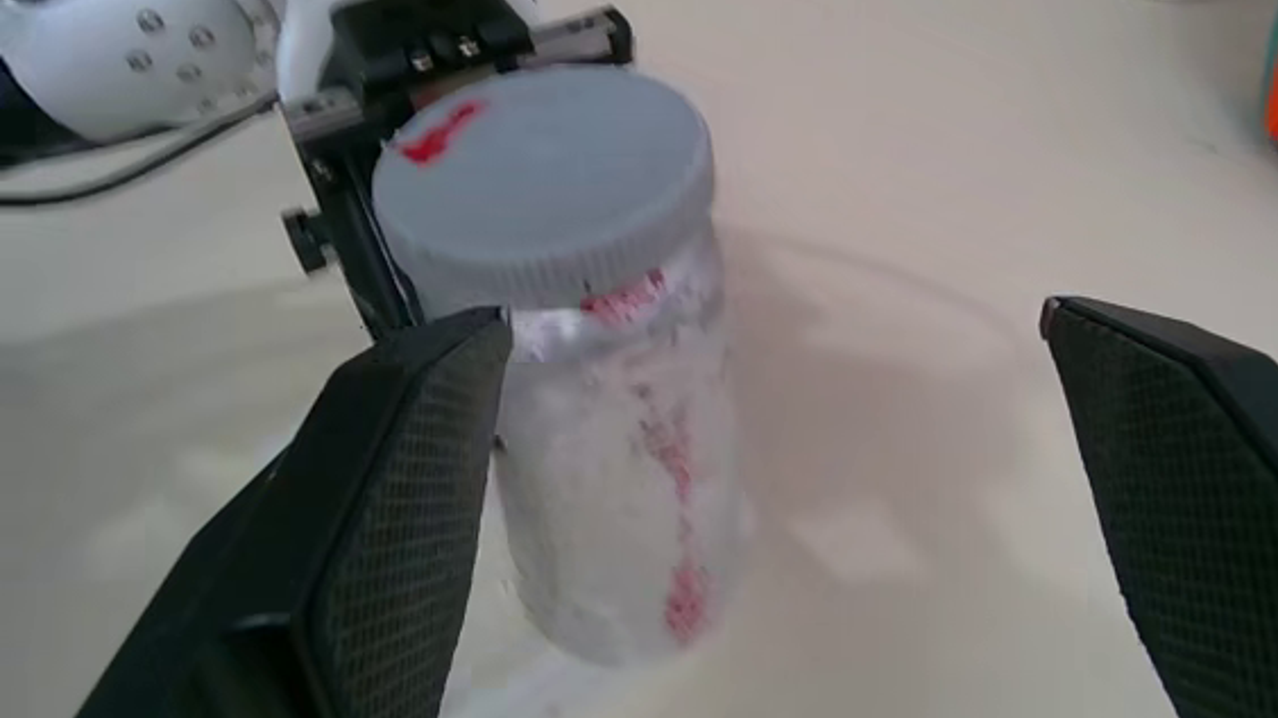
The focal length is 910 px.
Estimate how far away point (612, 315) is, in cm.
13.7
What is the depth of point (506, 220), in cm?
13.2
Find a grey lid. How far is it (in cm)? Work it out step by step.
Position in the image: (567, 180)
Endpoints: (378, 215), (712, 163)
Apparent size = sqrt((712 - 378)**2 + (215 - 163)**2) = 338 px
Physical size ~ 5.1 cm
Depth = focal length * physical size / apparent size = 910 * 5.1 / 338 = 13.7 cm
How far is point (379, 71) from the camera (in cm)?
17.7
